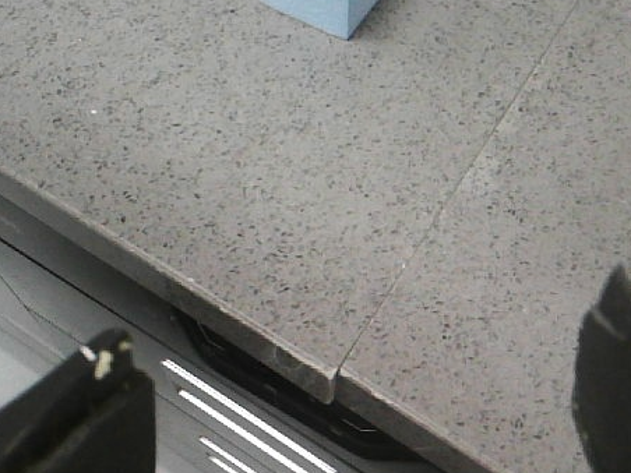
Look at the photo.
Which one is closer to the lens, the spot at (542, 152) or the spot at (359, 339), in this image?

spot at (359, 339)

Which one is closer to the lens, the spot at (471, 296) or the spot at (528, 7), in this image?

spot at (471, 296)

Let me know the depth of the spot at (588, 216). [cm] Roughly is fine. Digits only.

33

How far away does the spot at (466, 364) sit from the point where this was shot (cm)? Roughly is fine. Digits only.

29

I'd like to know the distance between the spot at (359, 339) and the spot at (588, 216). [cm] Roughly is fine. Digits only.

13

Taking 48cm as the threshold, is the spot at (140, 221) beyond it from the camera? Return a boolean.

False

